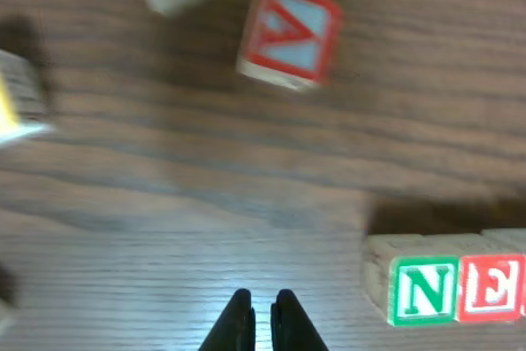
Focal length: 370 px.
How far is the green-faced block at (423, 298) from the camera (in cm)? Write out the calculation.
Physical size ≈ 2.9 cm
Opposite edges: (423, 257), (423, 325)
Size in the image = 325 − 257 = 68 px
Distance from the camera = focal length × physical size / size in the image = 370 × 2.9 / 68 = 15.8 cm
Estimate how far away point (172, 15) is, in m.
0.15
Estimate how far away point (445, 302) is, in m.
0.15
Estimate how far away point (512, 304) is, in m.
0.16
